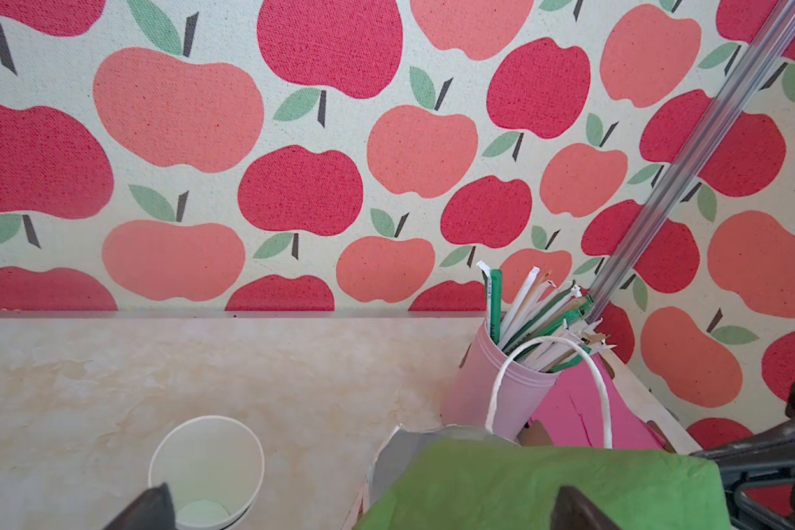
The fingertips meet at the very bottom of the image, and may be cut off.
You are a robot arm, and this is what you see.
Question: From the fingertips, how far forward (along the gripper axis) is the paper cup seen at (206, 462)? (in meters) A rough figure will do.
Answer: Approx. 0.21 meters.

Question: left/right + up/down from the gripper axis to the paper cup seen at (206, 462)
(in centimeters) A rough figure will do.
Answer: You'd move 14 centimeters left and 25 centimeters down.

